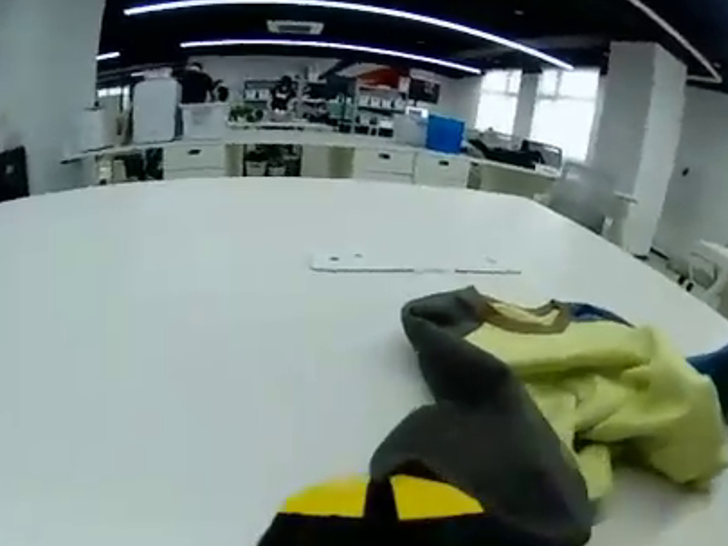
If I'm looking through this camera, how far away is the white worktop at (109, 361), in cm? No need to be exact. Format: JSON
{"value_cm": 27}
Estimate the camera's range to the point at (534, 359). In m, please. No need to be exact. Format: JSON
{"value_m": 0.23}
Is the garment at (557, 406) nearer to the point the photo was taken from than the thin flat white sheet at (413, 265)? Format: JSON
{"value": true}
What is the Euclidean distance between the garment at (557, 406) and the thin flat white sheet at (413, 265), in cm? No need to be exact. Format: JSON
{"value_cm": 31}
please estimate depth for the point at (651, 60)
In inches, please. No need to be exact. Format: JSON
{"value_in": 107}
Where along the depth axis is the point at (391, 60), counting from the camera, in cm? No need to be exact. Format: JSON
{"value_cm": 588}
